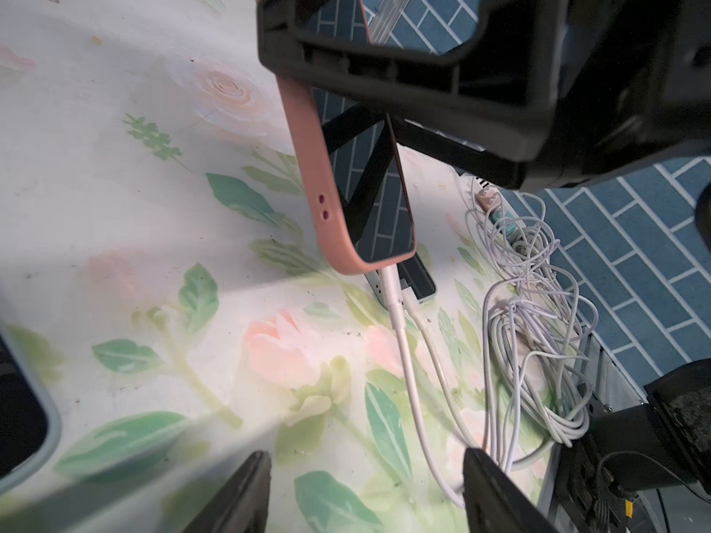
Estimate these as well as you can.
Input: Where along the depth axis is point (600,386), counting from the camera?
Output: 42.5 cm
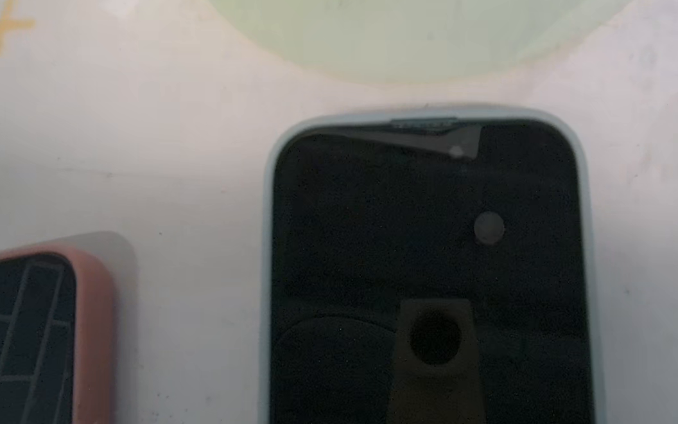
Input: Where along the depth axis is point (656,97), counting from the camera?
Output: 10.9 cm
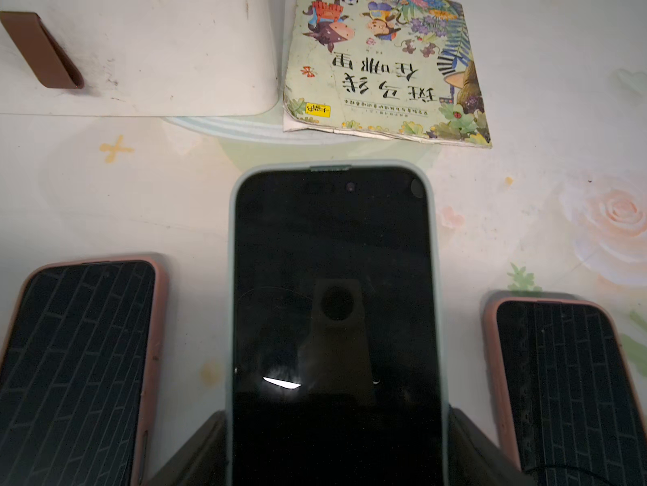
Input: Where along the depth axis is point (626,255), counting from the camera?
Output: 18.2 cm
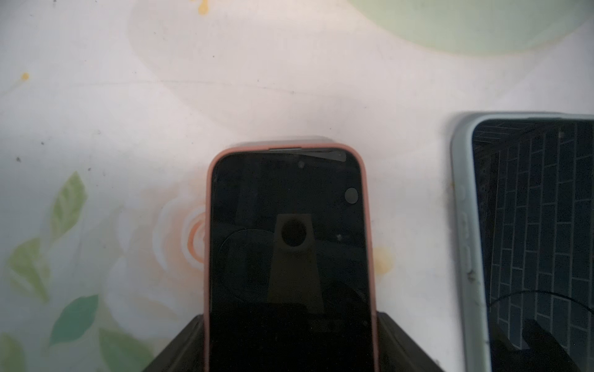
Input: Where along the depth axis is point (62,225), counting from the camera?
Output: 10.4 cm
